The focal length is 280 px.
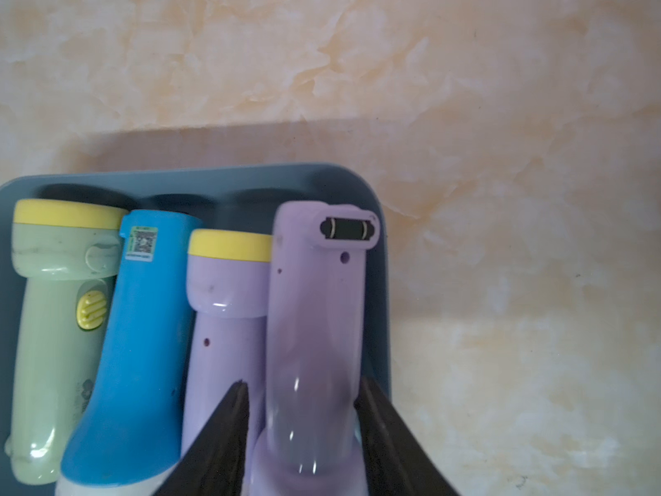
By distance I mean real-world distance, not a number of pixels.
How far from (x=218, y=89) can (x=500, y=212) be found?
0.558 ft

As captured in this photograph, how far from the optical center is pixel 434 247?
15.4 cm

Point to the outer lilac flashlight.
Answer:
(315, 309)

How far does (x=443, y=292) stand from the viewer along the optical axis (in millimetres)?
153

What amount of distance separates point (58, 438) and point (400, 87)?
0.234 metres

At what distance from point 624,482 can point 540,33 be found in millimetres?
215

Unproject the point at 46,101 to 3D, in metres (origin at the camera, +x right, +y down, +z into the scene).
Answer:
(-0.180, -0.086, 0.157)

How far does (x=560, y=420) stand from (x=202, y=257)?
0.612 feet

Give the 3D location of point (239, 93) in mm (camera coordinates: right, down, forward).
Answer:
(-54, -84, 156)

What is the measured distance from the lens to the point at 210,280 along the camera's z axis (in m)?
0.106

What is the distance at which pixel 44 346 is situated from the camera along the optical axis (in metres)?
0.114

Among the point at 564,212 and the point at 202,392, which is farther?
the point at 564,212

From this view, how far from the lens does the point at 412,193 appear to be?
15.5cm

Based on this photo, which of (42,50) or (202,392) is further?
(42,50)

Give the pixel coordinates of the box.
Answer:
(191, 176)

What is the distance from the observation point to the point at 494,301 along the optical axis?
0.153m

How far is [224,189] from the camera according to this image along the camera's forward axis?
0.129 m

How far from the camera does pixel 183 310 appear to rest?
0.122m
